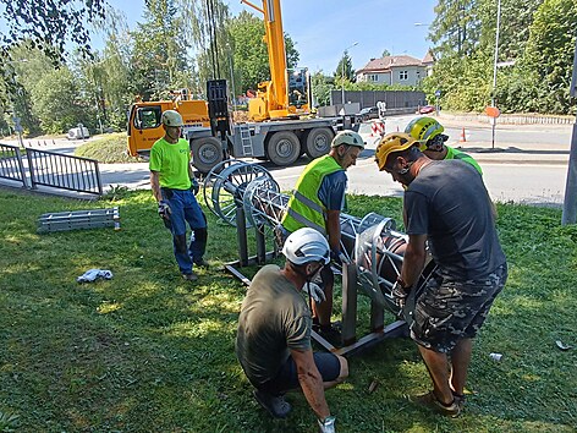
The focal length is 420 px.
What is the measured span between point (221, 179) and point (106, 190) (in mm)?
6947

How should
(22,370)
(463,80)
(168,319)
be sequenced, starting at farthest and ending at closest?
(463,80) → (168,319) → (22,370)

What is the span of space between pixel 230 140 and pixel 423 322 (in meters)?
10.6

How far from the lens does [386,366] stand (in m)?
3.12

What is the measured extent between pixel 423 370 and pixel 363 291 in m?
0.68

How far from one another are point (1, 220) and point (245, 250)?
5107mm

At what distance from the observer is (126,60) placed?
103 ft

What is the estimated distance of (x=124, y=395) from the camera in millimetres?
2777

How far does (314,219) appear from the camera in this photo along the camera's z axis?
3.08 meters

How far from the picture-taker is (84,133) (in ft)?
107

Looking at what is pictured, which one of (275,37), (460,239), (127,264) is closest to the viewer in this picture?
(460,239)

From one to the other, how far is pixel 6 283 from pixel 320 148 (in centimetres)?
1101

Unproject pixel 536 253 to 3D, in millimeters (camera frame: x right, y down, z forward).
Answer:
(2905, 438, 5042)

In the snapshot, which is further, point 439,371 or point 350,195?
point 350,195

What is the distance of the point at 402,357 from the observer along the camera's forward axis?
10.5 ft

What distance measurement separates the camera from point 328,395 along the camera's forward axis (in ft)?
9.15

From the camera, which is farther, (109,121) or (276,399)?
(109,121)

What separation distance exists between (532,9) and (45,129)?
40.9m

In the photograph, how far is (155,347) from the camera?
10.9 ft

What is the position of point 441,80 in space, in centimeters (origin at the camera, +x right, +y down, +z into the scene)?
(1357, -1208, 3785)

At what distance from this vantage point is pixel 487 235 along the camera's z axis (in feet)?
7.39

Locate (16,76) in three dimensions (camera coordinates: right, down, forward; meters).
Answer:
(-2.72, -1.40, 4.18)
